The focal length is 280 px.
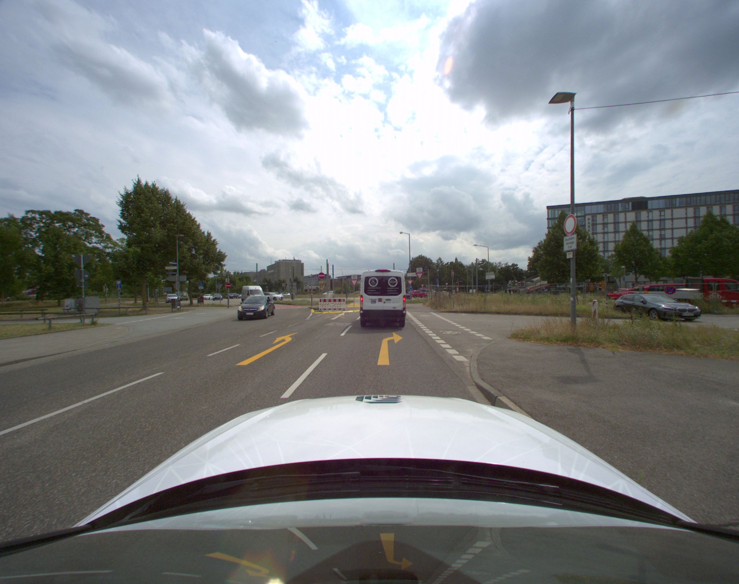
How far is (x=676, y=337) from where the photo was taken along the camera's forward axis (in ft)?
21.7

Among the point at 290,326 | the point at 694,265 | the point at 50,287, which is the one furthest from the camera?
the point at 694,265

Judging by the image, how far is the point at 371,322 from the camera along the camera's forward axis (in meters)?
12.3

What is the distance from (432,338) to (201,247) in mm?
38155

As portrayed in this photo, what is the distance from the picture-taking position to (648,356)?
230 inches

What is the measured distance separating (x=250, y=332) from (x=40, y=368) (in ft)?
17.9

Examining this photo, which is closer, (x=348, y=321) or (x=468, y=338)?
(x=468, y=338)

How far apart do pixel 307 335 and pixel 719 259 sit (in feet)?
197

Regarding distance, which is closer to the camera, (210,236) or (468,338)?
(468,338)

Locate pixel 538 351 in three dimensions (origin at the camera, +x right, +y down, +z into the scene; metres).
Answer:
(4.00, 1.47, 6.73)

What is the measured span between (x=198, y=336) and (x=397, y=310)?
7.85 meters

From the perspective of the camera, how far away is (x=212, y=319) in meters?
17.7

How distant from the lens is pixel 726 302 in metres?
19.3

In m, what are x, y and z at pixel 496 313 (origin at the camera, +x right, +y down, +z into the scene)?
(8.38, 1.58, 18.97)

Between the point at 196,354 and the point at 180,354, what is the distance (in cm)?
72

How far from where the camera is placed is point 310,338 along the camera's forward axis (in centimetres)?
945

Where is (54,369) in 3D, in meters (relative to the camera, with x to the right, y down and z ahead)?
(-7.41, 1.80, 6.38)

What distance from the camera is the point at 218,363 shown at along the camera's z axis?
6.35 metres

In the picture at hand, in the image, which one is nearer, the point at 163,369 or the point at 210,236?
the point at 163,369

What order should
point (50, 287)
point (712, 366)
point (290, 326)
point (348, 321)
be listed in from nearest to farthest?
point (712, 366) < point (290, 326) < point (348, 321) < point (50, 287)

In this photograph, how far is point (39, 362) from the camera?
23.4 ft

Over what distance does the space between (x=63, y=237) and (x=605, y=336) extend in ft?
171

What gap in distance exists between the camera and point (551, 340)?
7.86 m
